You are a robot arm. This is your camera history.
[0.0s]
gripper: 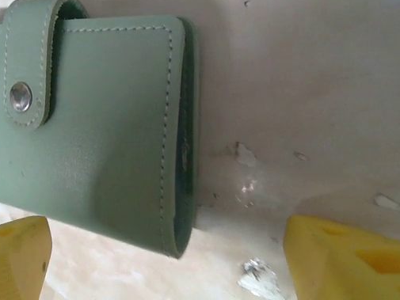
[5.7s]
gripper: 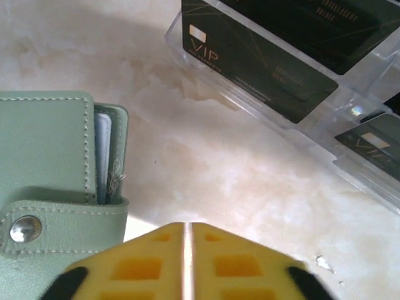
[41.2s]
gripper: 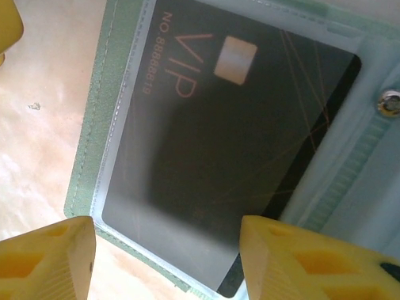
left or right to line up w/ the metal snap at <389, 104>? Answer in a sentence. That's right.
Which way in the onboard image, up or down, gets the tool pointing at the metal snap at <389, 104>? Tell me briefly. Up, toward the metal snap at <389, 104>.
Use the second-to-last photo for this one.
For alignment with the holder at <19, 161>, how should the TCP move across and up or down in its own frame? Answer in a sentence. It needs 2.4 inches to the left and 0.7 inches up.
